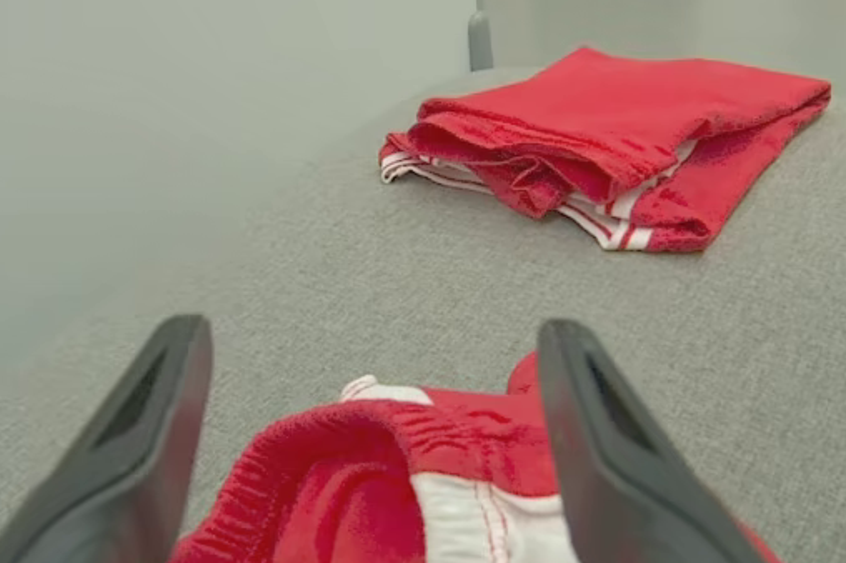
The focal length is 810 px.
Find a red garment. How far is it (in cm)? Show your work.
Position in the image: (625, 142)
Edge pixels: (407, 131), (768, 164)
Apparent size = √((768 - 407)² + (164 - 131)²) = 363 px
Actual size ≈ 18.4 cm
Depth = focal length · actual size / apparent size = 810 · 18.4 / 363 = 41.1 cm
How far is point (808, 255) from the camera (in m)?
0.350
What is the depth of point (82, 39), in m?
0.658
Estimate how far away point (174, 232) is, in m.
0.785
